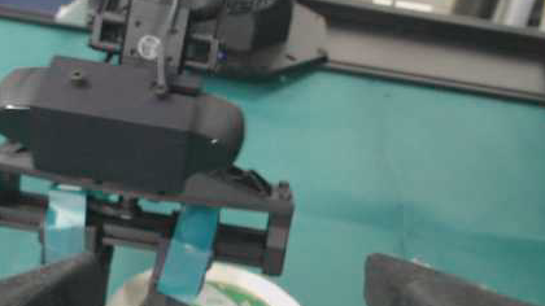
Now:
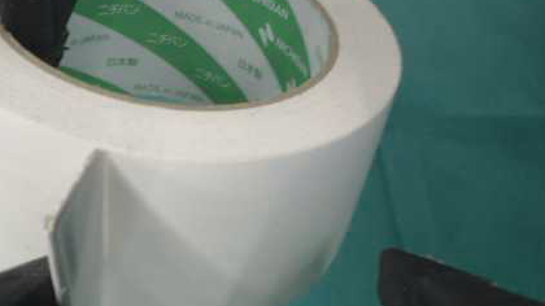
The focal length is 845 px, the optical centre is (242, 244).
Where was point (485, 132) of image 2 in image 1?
[489, 248]
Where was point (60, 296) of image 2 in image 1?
on the gripper
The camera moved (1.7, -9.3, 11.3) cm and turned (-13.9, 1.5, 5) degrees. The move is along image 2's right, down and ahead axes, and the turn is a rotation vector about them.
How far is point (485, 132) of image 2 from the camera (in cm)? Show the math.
Match in image 1: (489, 248)
Lens distortion: small
With the camera's turn undone = (489, 248) rotated by (13.9, -1.5, -5) degrees = (463, 19)
Shift in y = 19 - 132 = -113 px
Pixels from centre = 19 - 244 = -225 px
Depth = (focal length * move down - pixels from centre * move ahead) / shift = (845 * (-9.3) - (-225) * 11.3) / (-113) = (-7858.5 - (-2542.5)) / (-113) = -5316 / (-113) = 47.0 cm
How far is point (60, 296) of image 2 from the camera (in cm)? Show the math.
Match in image 1: it moves with the camera, so can't triangulate
Estimated depth: about 11.9 cm
